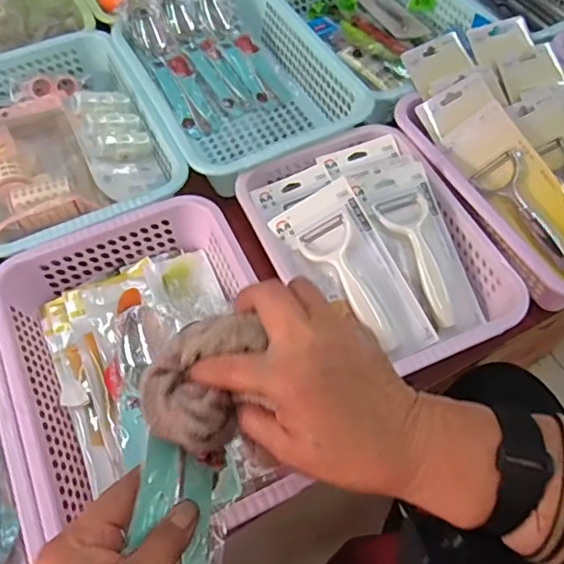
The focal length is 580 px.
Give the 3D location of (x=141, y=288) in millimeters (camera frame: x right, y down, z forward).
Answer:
(-154, 7, 640)

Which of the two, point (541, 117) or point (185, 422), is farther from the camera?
point (541, 117)

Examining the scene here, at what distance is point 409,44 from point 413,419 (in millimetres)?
670

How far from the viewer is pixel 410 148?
69.3 cm

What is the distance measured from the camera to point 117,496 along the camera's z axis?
0.32 meters

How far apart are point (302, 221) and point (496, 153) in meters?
0.25

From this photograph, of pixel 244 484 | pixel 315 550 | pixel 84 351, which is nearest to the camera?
pixel 244 484

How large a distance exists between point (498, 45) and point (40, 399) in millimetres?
679

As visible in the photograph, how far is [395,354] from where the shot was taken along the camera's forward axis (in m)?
0.59

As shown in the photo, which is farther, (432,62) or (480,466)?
(432,62)

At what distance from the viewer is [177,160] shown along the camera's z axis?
676mm

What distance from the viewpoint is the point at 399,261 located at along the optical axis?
2.073 feet

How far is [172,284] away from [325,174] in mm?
223

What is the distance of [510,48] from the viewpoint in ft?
2.42

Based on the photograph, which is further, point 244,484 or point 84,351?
point 84,351

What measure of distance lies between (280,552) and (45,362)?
1.748 ft

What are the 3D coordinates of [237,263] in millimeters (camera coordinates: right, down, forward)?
(-46, -19, 601)

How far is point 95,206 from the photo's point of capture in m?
0.66

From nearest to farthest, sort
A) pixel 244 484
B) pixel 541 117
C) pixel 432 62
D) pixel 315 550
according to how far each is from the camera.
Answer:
pixel 244 484, pixel 541 117, pixel 432 62, pixel 315 550

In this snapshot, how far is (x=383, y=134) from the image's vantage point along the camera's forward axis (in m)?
0.70

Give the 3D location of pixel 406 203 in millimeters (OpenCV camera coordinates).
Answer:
(136, -85, 633)

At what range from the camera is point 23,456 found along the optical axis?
490 millimetres

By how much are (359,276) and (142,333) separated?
0.22 m
